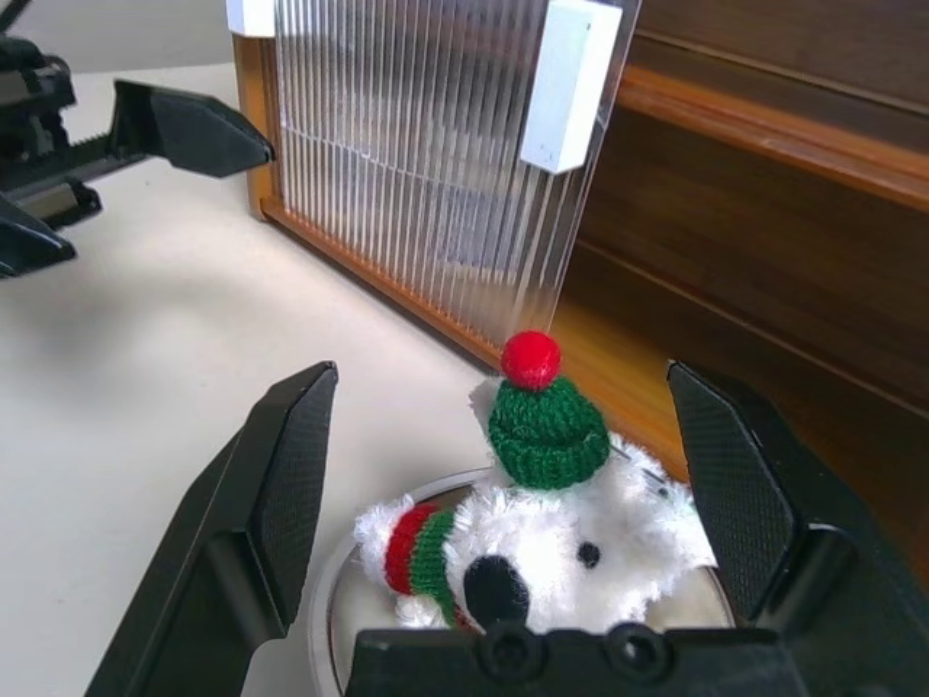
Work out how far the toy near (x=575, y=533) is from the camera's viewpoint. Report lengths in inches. 5.8 inches
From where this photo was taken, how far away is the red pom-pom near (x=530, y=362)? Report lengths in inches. 5.4 inches
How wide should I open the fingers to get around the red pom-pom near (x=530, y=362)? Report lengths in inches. 0.6 inches
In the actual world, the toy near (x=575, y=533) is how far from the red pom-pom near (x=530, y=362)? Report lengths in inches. 1.9 inches
